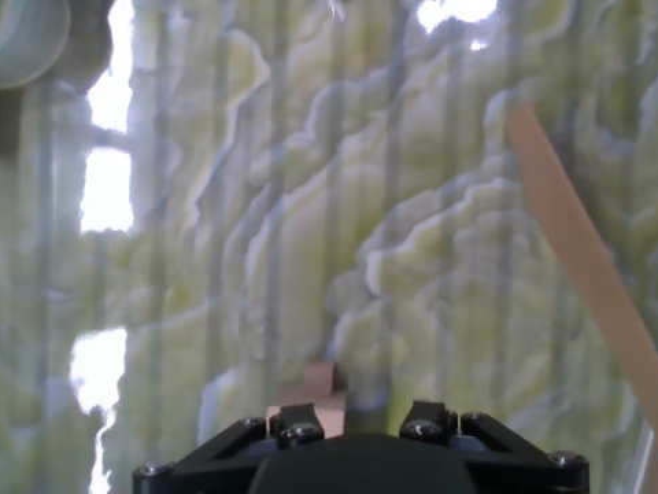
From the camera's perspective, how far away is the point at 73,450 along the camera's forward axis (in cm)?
45.3

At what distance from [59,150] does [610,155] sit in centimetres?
37.7

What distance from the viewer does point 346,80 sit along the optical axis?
16.66 inches

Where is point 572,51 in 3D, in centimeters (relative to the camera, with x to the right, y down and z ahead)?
(16.5, -13.2, 40.9)

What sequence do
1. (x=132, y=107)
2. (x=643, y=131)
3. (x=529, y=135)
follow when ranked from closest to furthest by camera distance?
(x=529, y=135) → (x=643, y=131) → (x=132, y=107)

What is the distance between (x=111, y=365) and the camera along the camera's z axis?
44.7cm

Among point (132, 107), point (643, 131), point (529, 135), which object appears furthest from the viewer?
point (132, 107)

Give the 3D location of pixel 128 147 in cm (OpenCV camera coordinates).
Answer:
(-13.8, -6.8, 43.8)

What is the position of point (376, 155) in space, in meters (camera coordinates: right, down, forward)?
(0.033, -0.063, 0.424)

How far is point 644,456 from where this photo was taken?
1.356ft

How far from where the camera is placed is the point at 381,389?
0.431m

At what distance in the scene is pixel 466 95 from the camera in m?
0.417

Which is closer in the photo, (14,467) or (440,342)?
(440,342)

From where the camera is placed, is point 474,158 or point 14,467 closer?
point 474,158

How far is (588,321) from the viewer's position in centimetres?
41.6

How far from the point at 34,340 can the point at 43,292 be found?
3.4cm

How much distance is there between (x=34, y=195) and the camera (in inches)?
17.52

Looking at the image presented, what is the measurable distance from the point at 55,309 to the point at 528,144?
0.339m

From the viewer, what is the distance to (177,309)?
44.1cm

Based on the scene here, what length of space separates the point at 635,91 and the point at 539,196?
10.3 cm

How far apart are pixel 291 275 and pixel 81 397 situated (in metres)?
0.170

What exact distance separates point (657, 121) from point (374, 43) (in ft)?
0.653

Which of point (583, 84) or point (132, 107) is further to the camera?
point (132, 107)
